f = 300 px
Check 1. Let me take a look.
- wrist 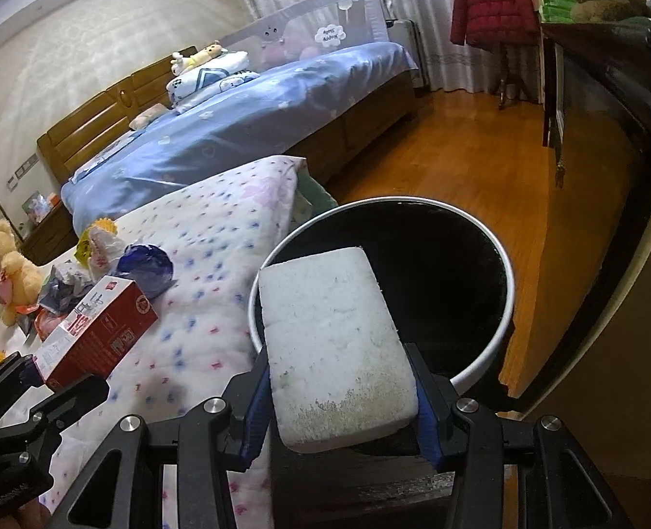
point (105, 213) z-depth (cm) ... 56.2
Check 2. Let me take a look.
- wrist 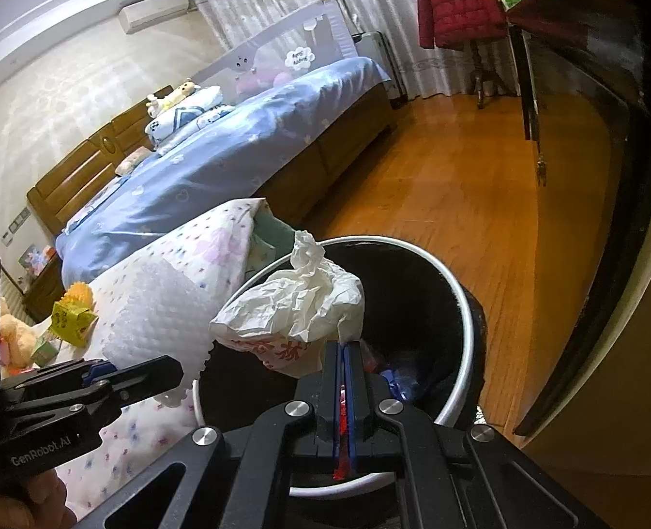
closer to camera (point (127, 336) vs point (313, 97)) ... point (127, 336)
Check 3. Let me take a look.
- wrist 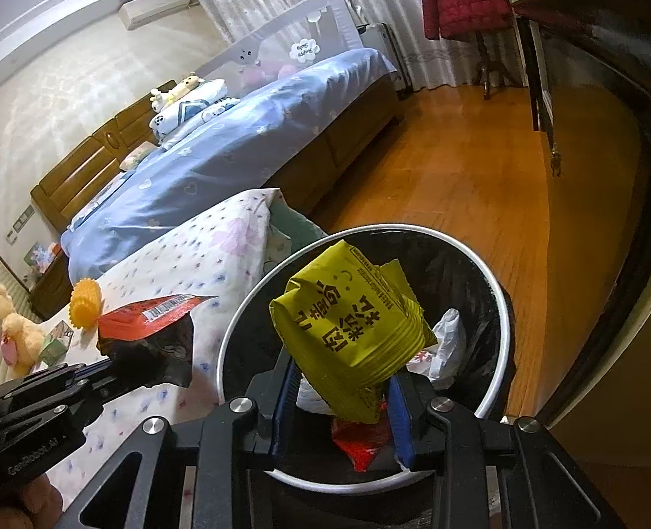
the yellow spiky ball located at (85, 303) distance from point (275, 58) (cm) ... 213.5
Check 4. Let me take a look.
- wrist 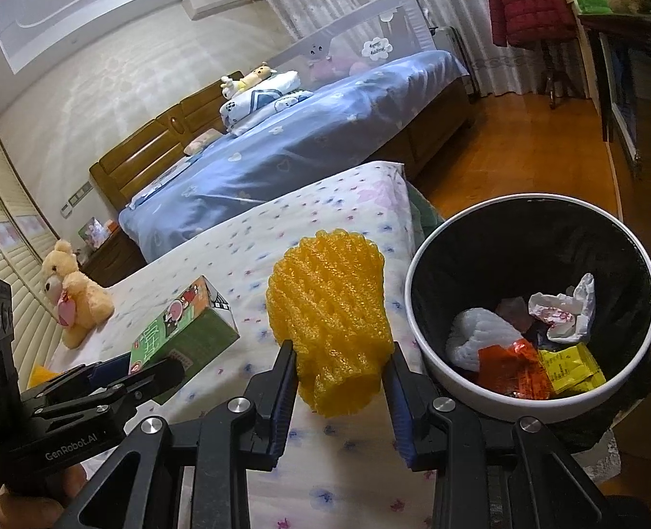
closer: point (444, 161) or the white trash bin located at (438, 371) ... white trash bin located at (438, 371)
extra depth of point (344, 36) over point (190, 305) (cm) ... 150.6
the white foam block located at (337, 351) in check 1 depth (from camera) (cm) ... 9.8
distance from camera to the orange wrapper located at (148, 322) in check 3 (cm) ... 13.2
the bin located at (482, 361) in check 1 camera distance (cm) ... 14.6
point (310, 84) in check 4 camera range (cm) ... 221.3
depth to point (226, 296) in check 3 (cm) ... 25.0
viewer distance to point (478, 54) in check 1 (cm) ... 164.4
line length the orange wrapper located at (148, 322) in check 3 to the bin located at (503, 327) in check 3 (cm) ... 18.9
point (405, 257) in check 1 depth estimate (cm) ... 30.3
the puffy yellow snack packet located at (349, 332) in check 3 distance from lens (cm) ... 10.0
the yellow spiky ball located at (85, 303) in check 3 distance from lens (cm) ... 32.6
